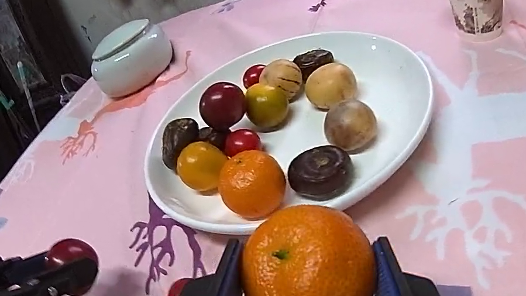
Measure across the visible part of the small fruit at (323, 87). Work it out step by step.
True size ≈ 4.5 cm
Opposite edges: (306, 95), (353, 74)
Apparent size = sqrt((353 - 306)^2 + (95 - 74)^2) = 51 px
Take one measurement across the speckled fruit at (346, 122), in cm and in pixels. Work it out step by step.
True size ≈ 3.9 cm
Opposite edges: (327, 113), (375, 137)
Apparent size = sqrt((375 - 327)^2 + (137 - 113)^2) = 54 px
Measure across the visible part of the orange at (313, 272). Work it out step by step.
True size ≈ 4.1 cm
Opposite edges: (241, 272), (374, 272)
Apparent size = 374 - 241 = 133 px
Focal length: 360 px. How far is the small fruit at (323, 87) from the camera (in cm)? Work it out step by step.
Depth = focal length * true size / apparent size = 360 * 4.5 / 51 = 31.8 cm
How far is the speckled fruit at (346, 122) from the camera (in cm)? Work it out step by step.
Depth = focal length * true size / apparent size = 360 * 3.9 / 54 = 26.0 cm
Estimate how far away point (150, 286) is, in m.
0.237
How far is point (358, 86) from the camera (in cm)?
32.8
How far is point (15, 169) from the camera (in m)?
0.438
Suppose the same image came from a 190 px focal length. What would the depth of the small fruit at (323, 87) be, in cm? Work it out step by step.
Depth = focal length * true size / apparent size = 190 * 4.5 / 51 = 16.8 cm
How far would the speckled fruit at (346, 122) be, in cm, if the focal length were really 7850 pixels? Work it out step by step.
Depth = focal length * true size / apparent size = 7850 * 3.9 / 54 = 566.9 cm
